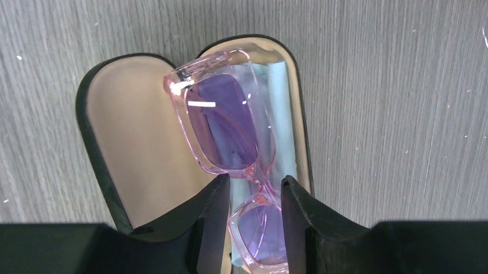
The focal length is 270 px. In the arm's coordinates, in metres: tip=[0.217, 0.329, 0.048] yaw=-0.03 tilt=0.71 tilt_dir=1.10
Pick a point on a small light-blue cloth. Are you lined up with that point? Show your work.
Small light-blue cloth: pixel (272, 73)
Spot straight below the gripper: (253, 180)
Error right in the picture ≈ 0.005 m
Error up in the picture ≈ 0.057 m
Picture right, in the arm's axes = (cos(yaw), sin(yaw)) = (cos(-0.03), sin(-0.03)) = (1.000, -0.030)
Picture up, in the arm's axes = (-sin(yaw), cos(yaw)) = (0.030, 1.000)
Move = error right × picture right + error up × picture up = 0.005 × (1.000, -0.030) + 0.057 × (0.030, 1.000) = (0.007, 0.057) m
New position = tip + move = (0.217, 0.329) + (0.007, 0.057) = (0.224, 0.386) m
Length of the move = √(0.007² + 0.057²) = 0.057 m
Lined up (within 0.02 m)? 0.057 ≥ 0.02, so no
